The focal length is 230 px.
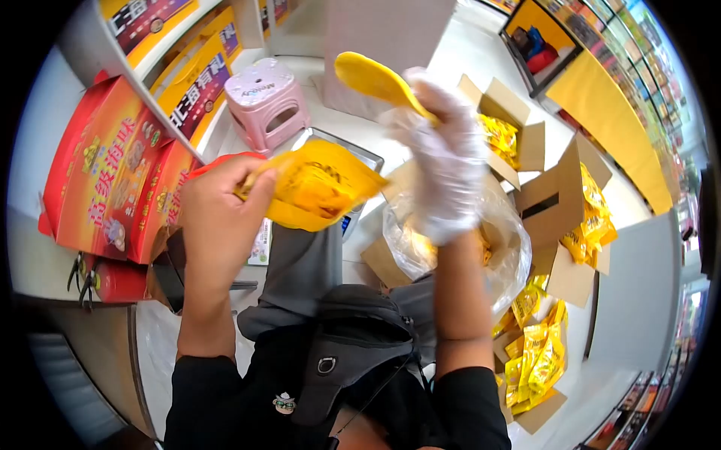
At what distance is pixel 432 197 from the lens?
191mm

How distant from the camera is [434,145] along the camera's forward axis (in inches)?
6.52

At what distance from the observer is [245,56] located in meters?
0.877

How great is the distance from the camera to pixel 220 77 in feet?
2.281

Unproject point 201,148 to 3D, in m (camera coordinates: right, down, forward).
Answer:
(-0.640, -0.289, 0.722)

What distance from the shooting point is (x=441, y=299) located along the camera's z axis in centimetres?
27.1

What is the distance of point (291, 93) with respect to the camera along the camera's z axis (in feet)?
2.305

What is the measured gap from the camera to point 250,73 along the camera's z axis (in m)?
0.649

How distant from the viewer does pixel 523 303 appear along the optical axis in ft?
2.666

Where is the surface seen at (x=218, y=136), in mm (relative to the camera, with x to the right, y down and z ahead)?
(-628, -369, 818)

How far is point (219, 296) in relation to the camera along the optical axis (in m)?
0.169

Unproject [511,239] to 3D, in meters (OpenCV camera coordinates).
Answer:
(0.569, 0.072, 0.752)
